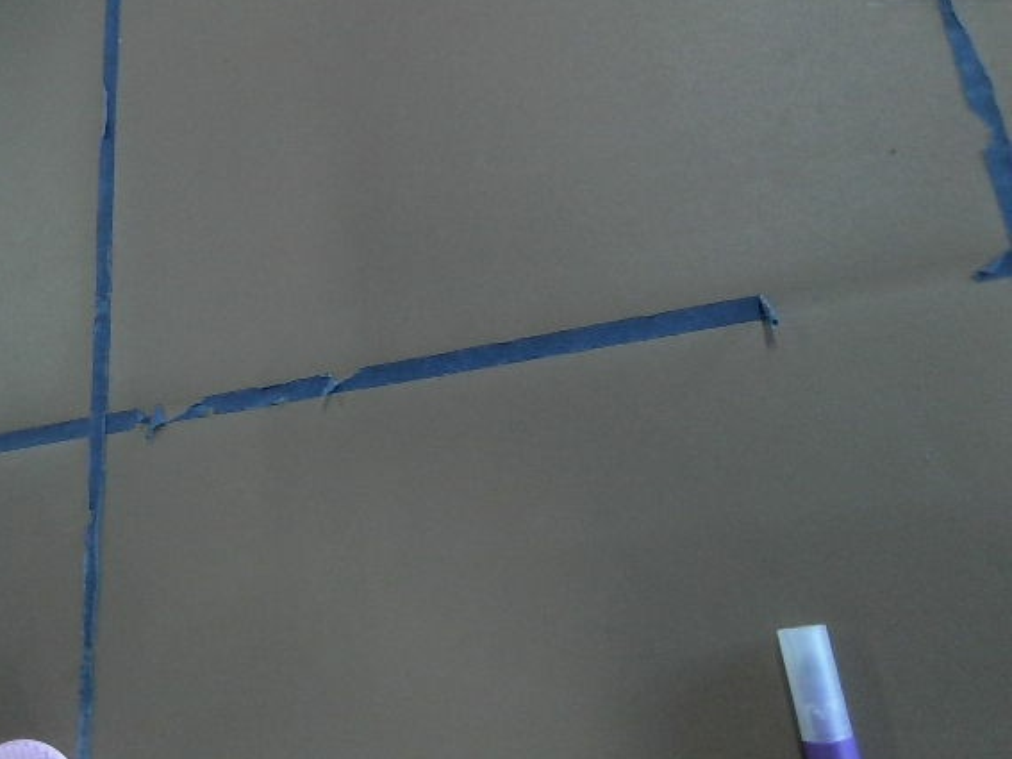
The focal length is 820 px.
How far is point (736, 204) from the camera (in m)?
0.331
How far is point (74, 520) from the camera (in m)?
0.395
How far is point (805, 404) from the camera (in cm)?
30.5
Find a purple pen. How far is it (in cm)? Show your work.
Pixel: (807, 654)
Endpoints: (799, 722), (846, 712)
Size in the image = sqrt((846 - 799)^2 + (722 - 712)^2) = 48 px
Physical size ≈ 1.5 cm
Distance from the camera = focal length * physical size / size in the image = 820 * 1.5 / 48 = 25.6 cm
